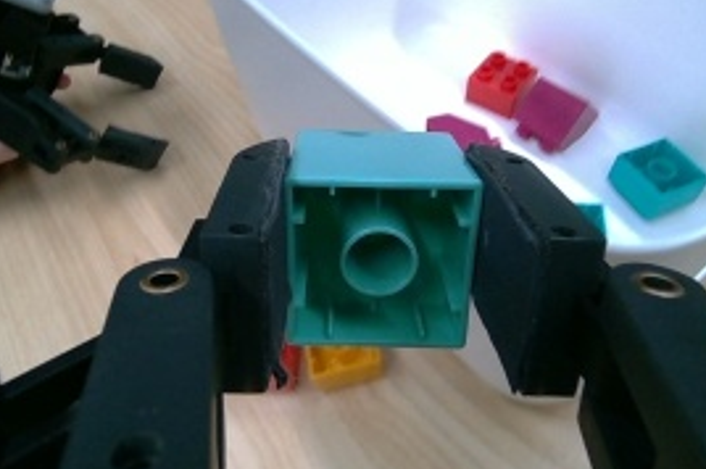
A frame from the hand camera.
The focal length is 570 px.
The red block at (x=504, y=75) less wide than 0.081 metres?
Answer: yes
Does the teal block at (x=654, y=177) measure wider than 0.09 metres across?
Answer: no
